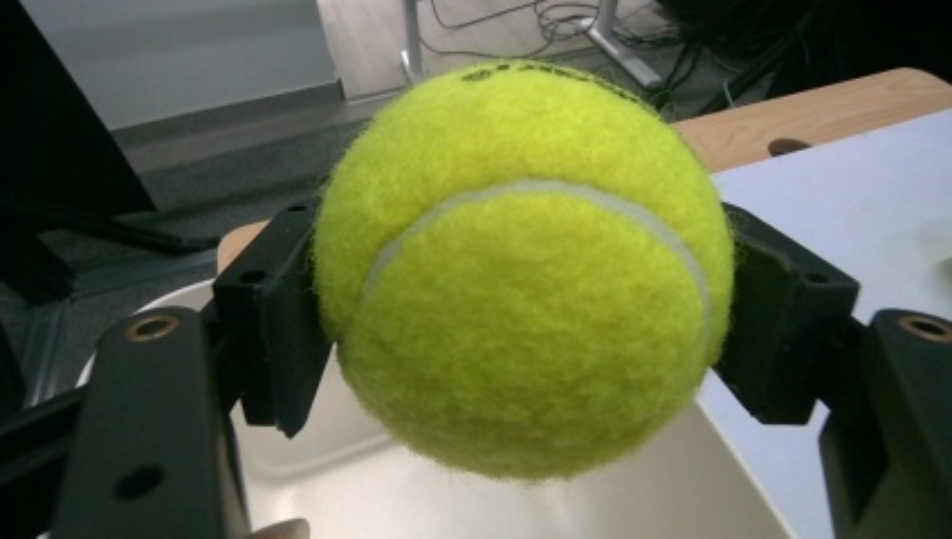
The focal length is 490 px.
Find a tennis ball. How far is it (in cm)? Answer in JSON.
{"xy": [524, 252], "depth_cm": 6.5}
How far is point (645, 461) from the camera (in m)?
0.185
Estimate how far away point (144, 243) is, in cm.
120.4
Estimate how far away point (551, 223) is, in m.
0.065
